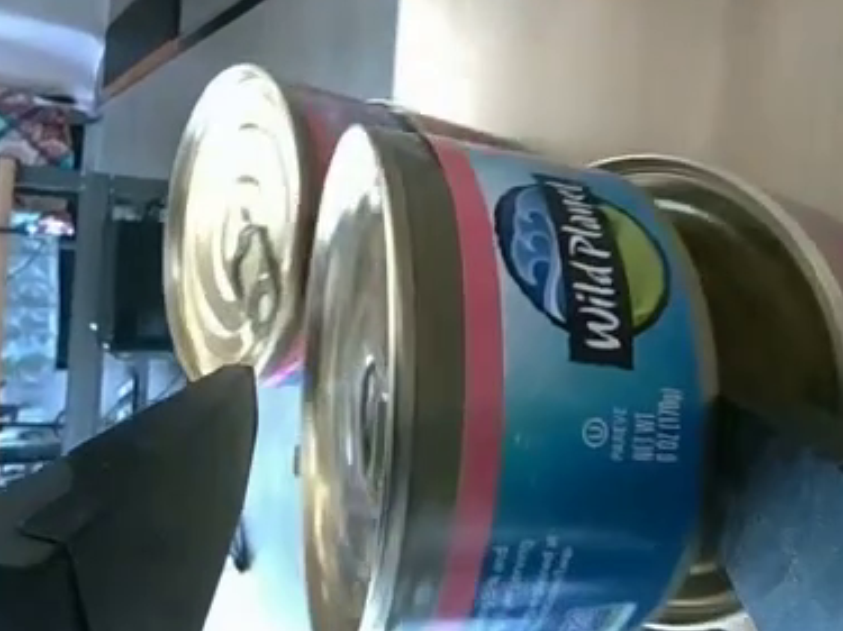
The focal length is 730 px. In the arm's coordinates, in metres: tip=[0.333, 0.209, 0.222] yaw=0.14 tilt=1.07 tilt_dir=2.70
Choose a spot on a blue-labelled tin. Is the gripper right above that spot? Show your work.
Blue-labelled tin: pixel (560, 403)
Going straight down, the gripper lands at: (778, 396)
Offset right in the picture ≈ 0.022 m (as if seen from straight overhead; perspective puts the point's pixel left of the landing spot)
Offset up in the picture ≈ 0.000 m
Picture right, in the arm's axes = (cos(yaw), sin(yaw)) = (cos(0.14), sin(0.14)) = (0.990, 0.140)
Picture up, in the arm's axes = (-sin(yaw), cos(yaw)) = (-0.140, 0.990)
Move = offset right × picture right + offset up × picture up = 0.022 × (0.990, 0.140) + 0.000 × (-0.140, 0.990) = (0.022, 0.003) m
Goal = tip + move = (0.333, 0.209) + (0.022, 0.003) = (0.355, 0.212) m
Length of the move = √(0.022² + 0.003²) = 0.022 m
Lined up (within 0.02 m)? 0.022 ≥ 0.02, so no
